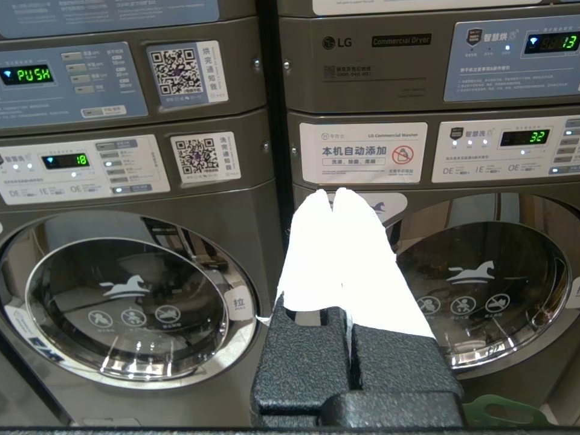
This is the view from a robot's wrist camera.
Check: the laundry basket located at (500, 414) nearer than 50 in to camera? yes
depth from camera for the spot at (565, 249)
In inches, please. 29.1 in
the camera and the spot at (183, 104) more than 60 in apart? no
Give me the range from the camera to the spot at (97, 312). In inches, please. 33.9 in
How far is the spot at (84, 259) from where the picture was taken? In inches, please. 30.6 in
Figure out whether the spot at (51, 94) or the spot at (128, 263) is nearer the camera. the spot at (51, 94)
How far from the camera would you say the spot at (473, 77) is? In inches, please. 20.9 in
